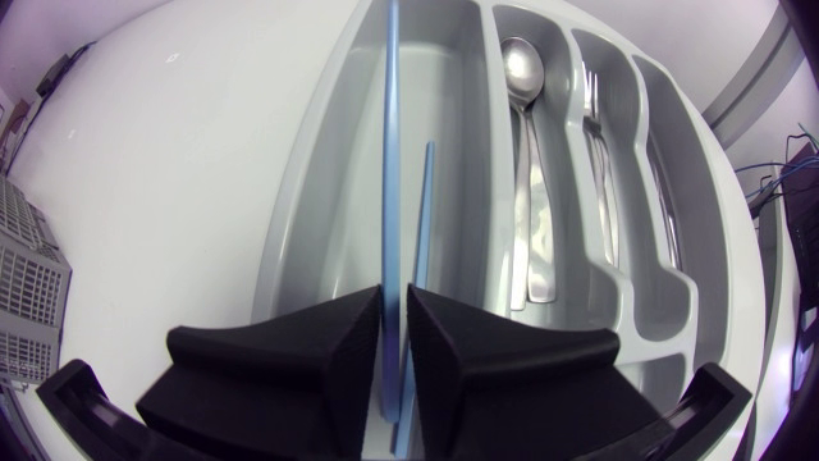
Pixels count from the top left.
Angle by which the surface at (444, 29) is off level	89°
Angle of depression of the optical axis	70°
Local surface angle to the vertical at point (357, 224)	86°
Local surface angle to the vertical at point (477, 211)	5°
